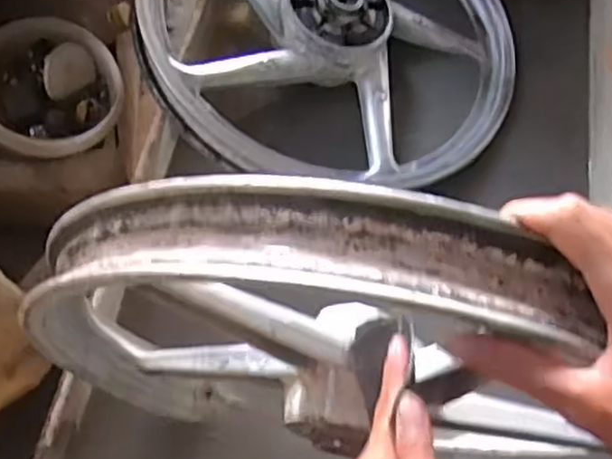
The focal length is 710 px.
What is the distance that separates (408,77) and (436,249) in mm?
590

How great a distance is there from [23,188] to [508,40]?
57.3cm

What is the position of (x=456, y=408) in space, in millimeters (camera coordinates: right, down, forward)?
(104, 123, 504)

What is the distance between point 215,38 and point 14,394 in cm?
47.9

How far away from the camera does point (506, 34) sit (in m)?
0.847

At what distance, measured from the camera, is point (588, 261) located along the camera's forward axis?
0.296 meters

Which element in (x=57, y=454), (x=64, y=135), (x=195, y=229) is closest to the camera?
(x=195, y=229)

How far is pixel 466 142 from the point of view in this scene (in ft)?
2.539

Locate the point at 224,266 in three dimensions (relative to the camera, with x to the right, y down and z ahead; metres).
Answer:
(-0.036, 0.016, 0.321)

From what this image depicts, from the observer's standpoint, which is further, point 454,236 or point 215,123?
point 215,123

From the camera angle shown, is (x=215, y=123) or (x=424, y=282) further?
(x=215, y=123)

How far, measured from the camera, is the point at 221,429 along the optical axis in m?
0.658

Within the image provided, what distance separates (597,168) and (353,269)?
1.772 ft

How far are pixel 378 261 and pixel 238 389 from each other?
0.383 meters

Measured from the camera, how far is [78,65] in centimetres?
74.0

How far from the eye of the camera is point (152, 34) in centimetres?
71.7

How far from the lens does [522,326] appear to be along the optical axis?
0.978ft

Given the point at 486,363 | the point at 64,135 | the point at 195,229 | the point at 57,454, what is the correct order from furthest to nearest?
1. the point at 64,135
2. the point at 57,454
3. the point at 195,229
4. the point at 486,363

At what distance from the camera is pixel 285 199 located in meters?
0.326

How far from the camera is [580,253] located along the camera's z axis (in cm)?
29.8

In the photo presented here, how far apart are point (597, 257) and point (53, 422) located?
0.478m

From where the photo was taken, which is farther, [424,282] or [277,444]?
[277,444]

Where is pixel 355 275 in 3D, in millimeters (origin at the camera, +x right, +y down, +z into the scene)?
(21, 19, 308)
